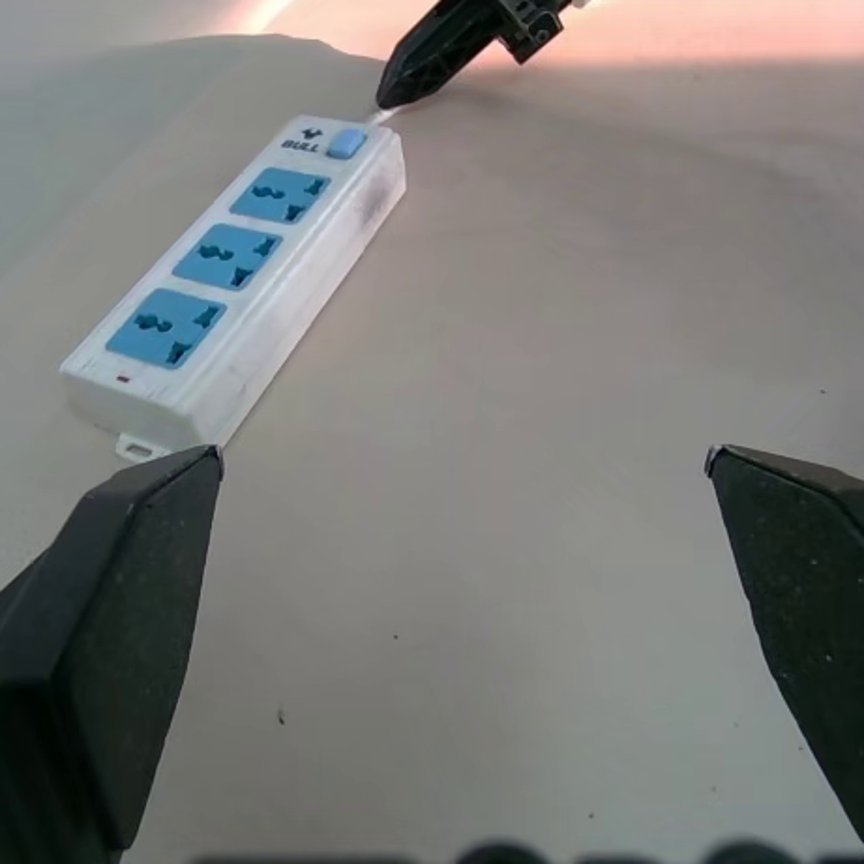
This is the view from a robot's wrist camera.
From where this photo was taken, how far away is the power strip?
about 9.9 in
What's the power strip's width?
about 2.4 in
